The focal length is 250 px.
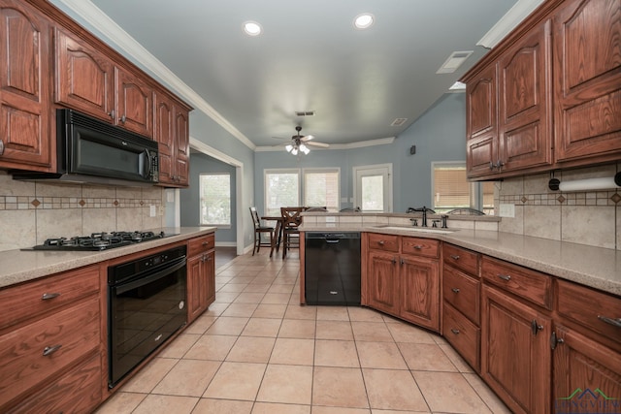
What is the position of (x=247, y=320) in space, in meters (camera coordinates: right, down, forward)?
(-0.60, 1.09, 2.37)

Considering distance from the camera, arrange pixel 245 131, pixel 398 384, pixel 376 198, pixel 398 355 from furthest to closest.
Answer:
pixel 376 198
pixel 245 131
pixel 398 355
pixel 398 384

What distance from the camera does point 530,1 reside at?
5.92 feet

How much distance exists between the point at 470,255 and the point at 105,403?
2.33 meters

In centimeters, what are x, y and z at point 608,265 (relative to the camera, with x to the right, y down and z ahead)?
(120, 23, 99)

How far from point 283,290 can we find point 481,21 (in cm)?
335

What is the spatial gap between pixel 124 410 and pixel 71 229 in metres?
1.23

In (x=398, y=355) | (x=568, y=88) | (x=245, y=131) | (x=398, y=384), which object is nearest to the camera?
(x=568, y=88)

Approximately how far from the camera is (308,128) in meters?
5.04

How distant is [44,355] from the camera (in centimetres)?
104

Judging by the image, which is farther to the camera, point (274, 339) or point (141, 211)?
point (141, 211)

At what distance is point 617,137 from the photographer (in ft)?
3.49

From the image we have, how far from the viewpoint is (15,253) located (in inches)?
51.1

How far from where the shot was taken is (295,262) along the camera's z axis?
15.3 ft

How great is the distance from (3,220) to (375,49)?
304 cm

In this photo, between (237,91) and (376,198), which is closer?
(237,91)

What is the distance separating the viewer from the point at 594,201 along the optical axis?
1.43 m

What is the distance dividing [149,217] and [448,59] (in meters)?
3.57

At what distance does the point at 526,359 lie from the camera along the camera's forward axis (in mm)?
1141

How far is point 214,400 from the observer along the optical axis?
1397 millimetres

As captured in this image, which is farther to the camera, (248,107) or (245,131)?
(245,131)

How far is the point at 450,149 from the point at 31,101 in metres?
5.96

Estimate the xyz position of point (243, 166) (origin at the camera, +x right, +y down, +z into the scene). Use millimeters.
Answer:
(-1470, -888, 5367)
